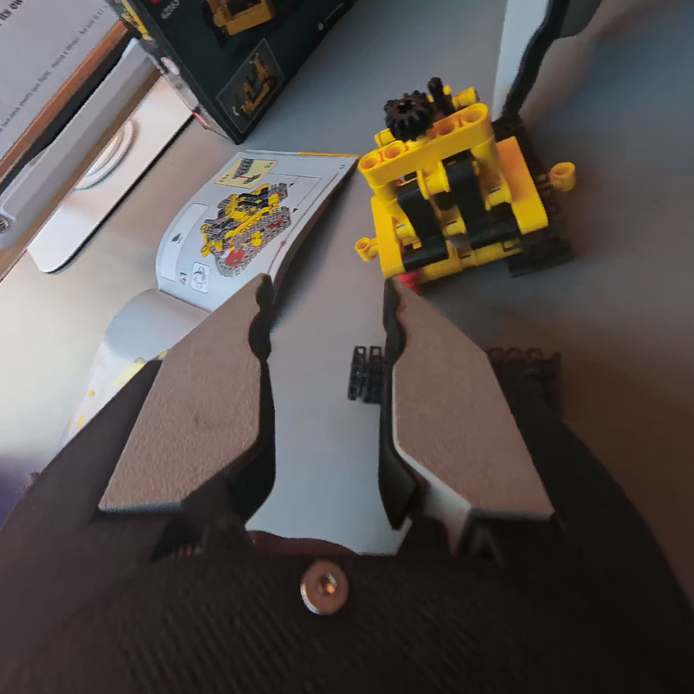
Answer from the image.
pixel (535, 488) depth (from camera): 7.0 cm
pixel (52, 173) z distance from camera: 22.2 cm
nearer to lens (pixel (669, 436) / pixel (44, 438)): Pixel (669, 436)
